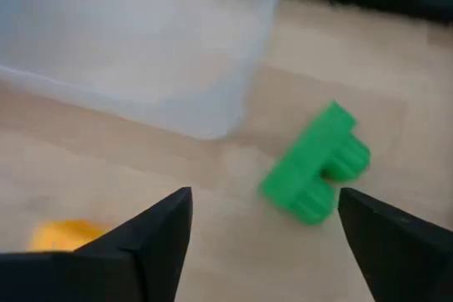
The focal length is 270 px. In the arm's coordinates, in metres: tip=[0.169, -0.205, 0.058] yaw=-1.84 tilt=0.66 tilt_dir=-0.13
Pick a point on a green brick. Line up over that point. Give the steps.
Green brick: pixel (317, 164)
Spot straight below the gripper: (269, 212)
Error right in the picture ≈ 0.029 m
Error up in the picture ≈ 0.026 m
Picture right, in the arm's axes = (cos(yaw), sin(yaw)) = (cos(-1.84), sin(-1.84)) = (-0.266, -0.964)
Picture up, in the arm's axes = (-sin(yaw), cos(yaw)) = (0.964, -0.266)
Move = error right · picture right + error up · picture up = 0.029 · (-0.266, -0.964) + 0.026 · (0.964, -0.266) = (0.017, -0.035) m
Goal = tip + move = (0.169, -0.205) + (0.017, -0.035) = (0.186, -0.240) m
Distance to move = √(0.017² + (-0.035)²) = 0.039 m
Lined up before the move (within 0.02 m)? 0.039 ≥ 0.02, so no
